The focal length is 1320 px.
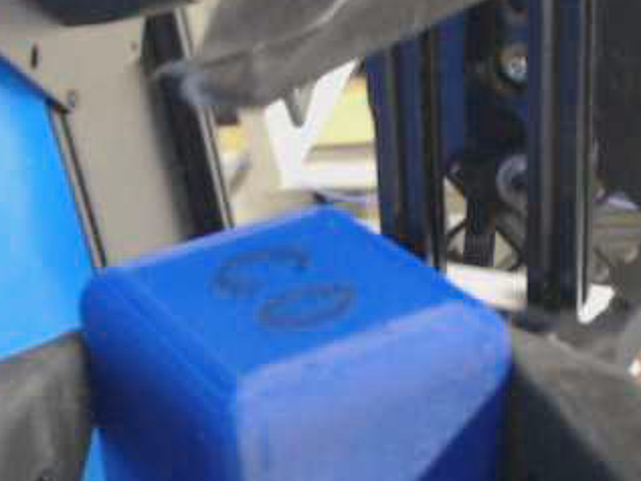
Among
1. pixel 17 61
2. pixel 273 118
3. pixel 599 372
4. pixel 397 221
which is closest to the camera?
pixel 599 372

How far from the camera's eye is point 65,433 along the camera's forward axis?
14.3 centimetres

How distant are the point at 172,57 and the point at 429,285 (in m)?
0.664

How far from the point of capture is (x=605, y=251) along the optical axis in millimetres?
267

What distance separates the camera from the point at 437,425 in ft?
0.482

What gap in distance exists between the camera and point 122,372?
0.494 ft

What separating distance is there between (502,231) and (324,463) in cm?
13.8

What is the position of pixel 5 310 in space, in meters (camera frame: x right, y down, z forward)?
(-0.149, 0.033, 0.616)

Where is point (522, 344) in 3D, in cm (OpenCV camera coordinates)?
(2.2, 1.1, 14.5)

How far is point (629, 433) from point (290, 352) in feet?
0.135

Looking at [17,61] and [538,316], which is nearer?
[538,316]

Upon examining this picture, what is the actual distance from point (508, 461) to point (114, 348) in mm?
47

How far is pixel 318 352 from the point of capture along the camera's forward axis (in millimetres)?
141

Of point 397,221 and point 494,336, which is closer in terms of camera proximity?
point 494,336

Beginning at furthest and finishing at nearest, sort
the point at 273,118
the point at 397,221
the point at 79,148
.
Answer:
1. the point at 273,118
2. the point at 79,148
3. the point at 397,221

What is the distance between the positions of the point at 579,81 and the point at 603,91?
25mm

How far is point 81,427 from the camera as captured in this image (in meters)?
0.151

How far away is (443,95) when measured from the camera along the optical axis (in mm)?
273

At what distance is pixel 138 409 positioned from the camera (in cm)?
15.0

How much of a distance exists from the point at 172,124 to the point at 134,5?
0.622 feet

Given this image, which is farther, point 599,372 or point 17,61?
point 17,61

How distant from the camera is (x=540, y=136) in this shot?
24.6 cm

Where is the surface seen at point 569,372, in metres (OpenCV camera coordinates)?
(0.025, 0.013, 0.134)
